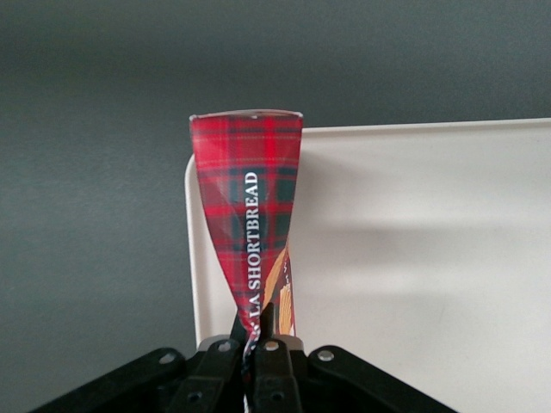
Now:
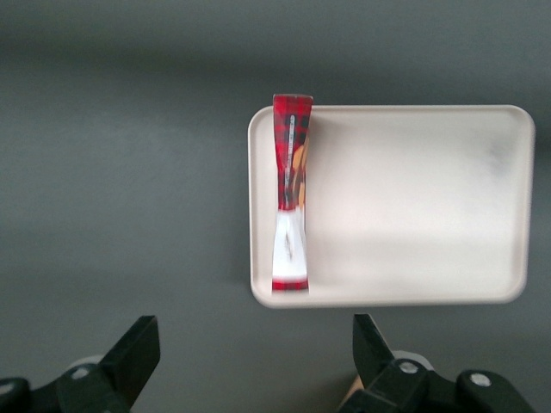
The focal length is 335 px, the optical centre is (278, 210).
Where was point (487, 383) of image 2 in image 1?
on the gripper
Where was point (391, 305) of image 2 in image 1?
out of view
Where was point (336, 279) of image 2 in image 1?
out of view
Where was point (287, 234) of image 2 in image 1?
out of view
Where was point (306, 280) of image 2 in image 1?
out of view
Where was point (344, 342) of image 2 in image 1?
out of view
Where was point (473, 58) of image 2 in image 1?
out of view
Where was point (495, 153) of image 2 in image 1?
out of view
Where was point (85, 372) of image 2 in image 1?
on the gripper
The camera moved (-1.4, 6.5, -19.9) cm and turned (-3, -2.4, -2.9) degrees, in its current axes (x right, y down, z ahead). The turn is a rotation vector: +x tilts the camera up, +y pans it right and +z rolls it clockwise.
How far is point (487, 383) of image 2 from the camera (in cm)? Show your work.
Same point in image 1: it moves with the camera, so can't triangulate
Depth by eye ≈ 9.2 cm
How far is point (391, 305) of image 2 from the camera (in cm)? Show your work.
Same point in image 1: out of view, so can't triangulate
Depth by eye ≈ 47.1 cm
